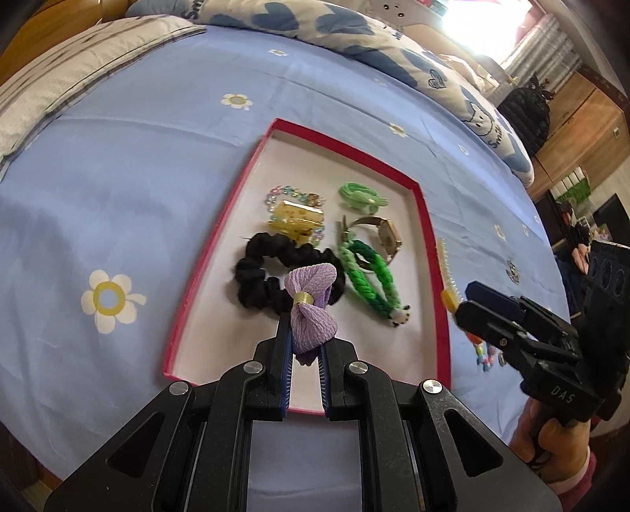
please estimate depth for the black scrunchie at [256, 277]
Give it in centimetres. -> 15.9
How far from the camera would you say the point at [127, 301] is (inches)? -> 5.2
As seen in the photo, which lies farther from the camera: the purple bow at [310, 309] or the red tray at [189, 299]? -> red tray
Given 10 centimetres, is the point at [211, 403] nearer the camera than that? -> Yes.
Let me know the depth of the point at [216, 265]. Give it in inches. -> 6.8
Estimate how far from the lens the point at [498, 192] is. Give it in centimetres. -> 55.6
